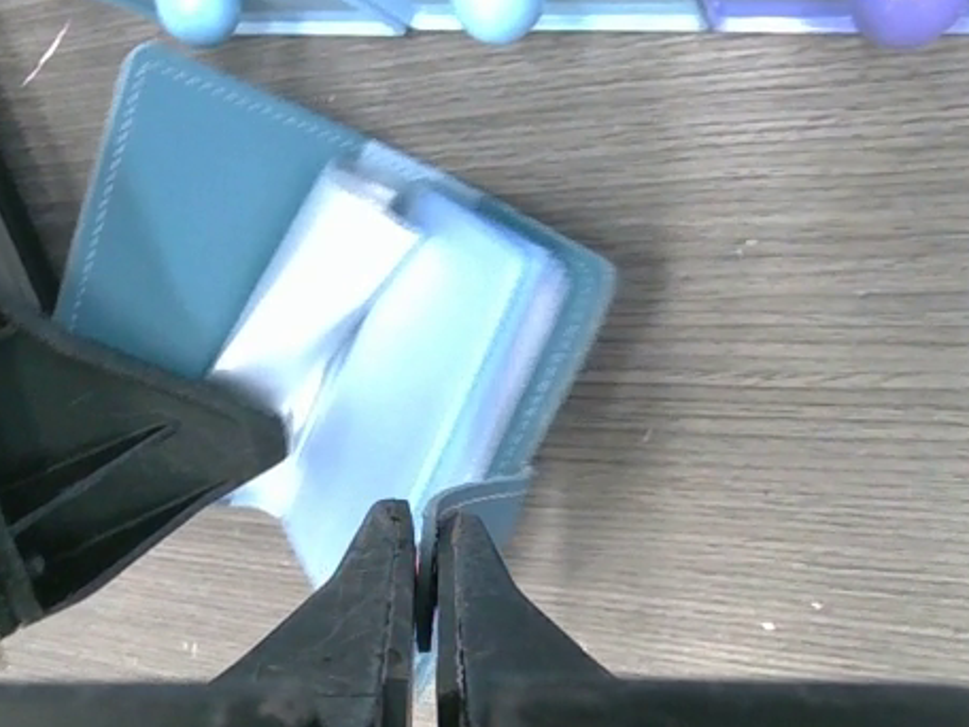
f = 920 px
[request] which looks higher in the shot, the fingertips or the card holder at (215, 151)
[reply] the card holder at (215, 151)
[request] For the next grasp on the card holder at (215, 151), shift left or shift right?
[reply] left
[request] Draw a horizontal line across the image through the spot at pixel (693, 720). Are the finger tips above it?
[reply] yes
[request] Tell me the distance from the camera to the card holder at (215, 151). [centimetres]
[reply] 20.8 cm
